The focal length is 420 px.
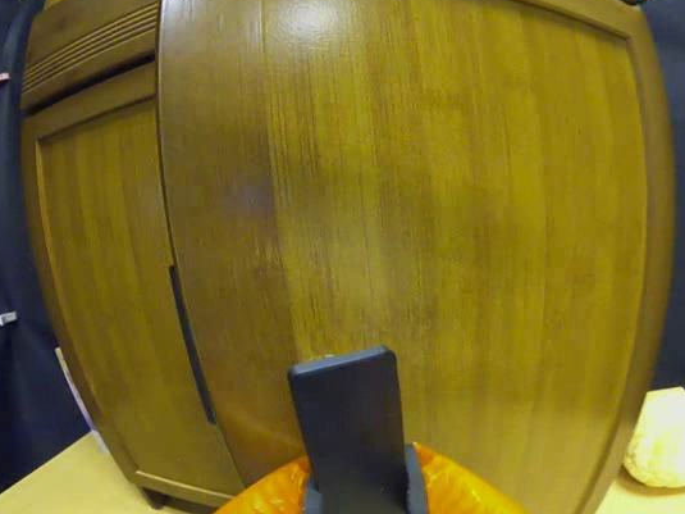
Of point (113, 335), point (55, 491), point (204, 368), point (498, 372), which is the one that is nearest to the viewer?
point (204, 368)

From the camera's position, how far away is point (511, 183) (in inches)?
6.02

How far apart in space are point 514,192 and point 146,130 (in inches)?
9.63

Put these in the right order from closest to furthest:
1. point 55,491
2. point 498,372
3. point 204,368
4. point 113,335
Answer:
point 204,368
point 498,372
point 113,335
point 55,491

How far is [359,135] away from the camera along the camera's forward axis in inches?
5.27

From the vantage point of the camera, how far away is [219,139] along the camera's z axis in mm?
111

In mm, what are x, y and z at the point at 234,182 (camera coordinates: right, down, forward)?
(-31, -25, 115)

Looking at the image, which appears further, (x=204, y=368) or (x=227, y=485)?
(x=227, y=485)

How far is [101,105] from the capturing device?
0.25 m

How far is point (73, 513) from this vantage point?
0.36m

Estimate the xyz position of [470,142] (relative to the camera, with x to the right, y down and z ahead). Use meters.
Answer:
(0.048, -0.050, 0.146)

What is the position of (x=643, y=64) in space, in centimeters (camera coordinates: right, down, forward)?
(16.1, -12.1, 15.5)

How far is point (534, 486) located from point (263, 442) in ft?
0.58

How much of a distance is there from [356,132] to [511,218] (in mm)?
74

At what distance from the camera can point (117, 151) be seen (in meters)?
0.26

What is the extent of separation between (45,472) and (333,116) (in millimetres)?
720

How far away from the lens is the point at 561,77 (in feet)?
0.49

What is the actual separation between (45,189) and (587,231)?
0.39 m

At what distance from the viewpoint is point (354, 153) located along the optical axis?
0.13 m

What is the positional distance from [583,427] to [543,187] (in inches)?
6.38

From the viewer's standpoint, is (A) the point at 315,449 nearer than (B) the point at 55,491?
Yes

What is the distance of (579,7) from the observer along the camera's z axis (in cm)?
14.3
